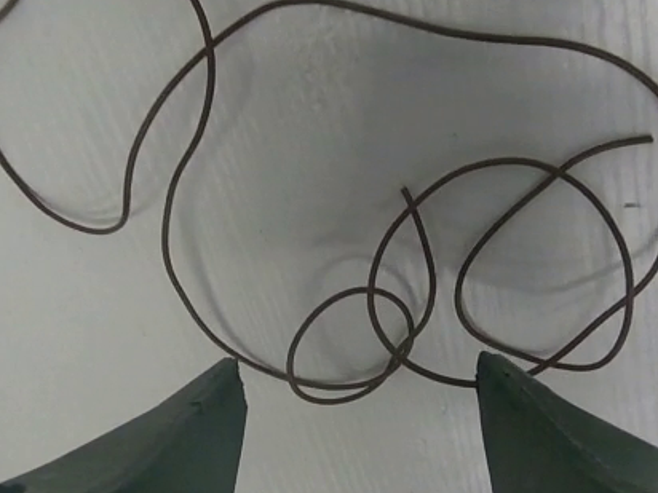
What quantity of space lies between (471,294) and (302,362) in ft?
0.194

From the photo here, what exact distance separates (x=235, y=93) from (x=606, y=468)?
5.15 inches

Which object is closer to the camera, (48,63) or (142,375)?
(48,63)

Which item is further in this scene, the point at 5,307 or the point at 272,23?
the point at 5,307

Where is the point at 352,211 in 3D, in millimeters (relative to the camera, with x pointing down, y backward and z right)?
(-9, -173, 7)

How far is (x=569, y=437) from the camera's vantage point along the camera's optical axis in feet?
0.287

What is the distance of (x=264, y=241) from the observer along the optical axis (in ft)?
0.604

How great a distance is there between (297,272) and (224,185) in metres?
0.032

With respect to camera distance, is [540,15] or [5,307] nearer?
[540,15]

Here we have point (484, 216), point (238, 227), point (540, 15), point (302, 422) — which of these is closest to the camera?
point (540, 15)

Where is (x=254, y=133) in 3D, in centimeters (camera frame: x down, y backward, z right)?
(-3.0, -17.3, -2.0)

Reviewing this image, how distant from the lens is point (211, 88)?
0.561 ft

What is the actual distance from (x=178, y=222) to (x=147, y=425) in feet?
0.320

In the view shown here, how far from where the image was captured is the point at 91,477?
0.079 meters

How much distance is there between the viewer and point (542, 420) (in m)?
0.096

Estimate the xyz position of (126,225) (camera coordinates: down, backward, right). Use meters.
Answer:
(-0.006, -0.195, -0.061)

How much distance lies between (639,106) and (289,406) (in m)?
0.136

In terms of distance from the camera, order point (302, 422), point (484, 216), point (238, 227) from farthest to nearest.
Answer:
point (302, 422)
point (238, 227)
point (484, 216)

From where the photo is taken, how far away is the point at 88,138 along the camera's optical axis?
7.35 inches

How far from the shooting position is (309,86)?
164 millimetres

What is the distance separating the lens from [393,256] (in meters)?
0.175

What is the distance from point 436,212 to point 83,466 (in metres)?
0.111

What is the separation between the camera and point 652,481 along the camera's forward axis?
0.070 meters
